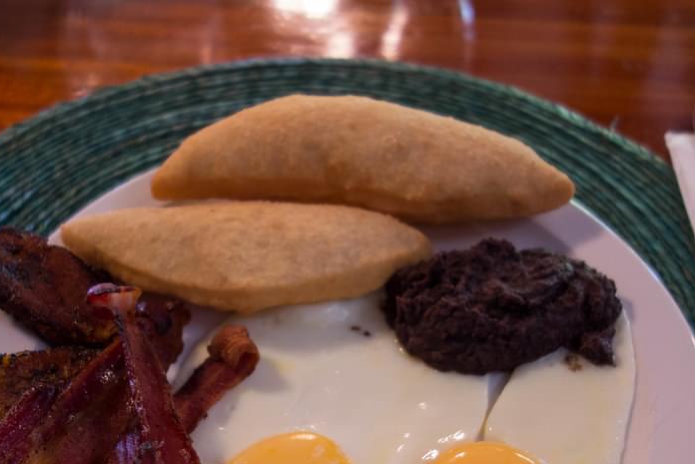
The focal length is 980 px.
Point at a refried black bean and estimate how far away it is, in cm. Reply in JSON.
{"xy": [501, 308], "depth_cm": 33.0}
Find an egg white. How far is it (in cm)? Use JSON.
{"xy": [365, 425], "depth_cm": 31.5}
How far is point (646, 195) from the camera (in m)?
0.426
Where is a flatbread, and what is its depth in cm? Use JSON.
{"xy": [364, 163], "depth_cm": 36.3}
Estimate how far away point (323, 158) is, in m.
0.368
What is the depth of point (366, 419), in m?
0.317
